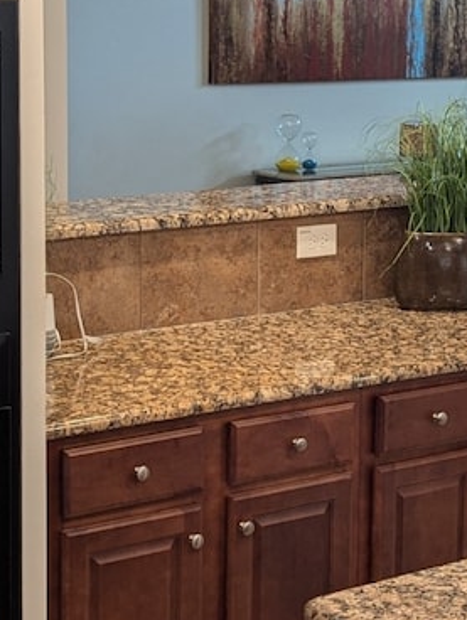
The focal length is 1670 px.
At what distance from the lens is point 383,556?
366 cm

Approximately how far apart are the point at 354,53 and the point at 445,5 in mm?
572

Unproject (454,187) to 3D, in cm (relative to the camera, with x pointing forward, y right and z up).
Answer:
(409, 54, 30)

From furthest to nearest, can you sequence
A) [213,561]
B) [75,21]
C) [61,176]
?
[75,21] > [61,176] > [213,561]

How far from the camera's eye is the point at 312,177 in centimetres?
729

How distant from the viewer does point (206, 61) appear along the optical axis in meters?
7.11

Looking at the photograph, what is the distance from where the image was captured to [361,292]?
4159 millimetres

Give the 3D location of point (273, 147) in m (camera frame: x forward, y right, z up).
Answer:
(7.37, 0.18, 0.72)

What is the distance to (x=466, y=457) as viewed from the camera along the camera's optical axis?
3.74 metres

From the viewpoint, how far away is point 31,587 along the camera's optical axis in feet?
10.2

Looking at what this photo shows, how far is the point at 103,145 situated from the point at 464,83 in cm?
193

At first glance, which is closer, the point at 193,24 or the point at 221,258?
the point at 221,258

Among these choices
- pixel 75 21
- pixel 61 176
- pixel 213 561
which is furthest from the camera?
pixel 75 21

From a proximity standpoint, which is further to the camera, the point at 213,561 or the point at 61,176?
the point at 61,176

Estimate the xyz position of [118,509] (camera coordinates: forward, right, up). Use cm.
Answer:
(327, -22, -38)

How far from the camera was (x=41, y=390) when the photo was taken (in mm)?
3060

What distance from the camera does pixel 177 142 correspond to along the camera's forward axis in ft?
23.4

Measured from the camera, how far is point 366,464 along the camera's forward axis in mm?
3603

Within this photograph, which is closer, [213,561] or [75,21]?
[213,561]

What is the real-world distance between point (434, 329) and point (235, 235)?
518 millimetres

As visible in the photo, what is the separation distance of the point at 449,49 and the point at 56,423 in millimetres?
5020

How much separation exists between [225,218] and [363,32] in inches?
151

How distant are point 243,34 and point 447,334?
3.52m
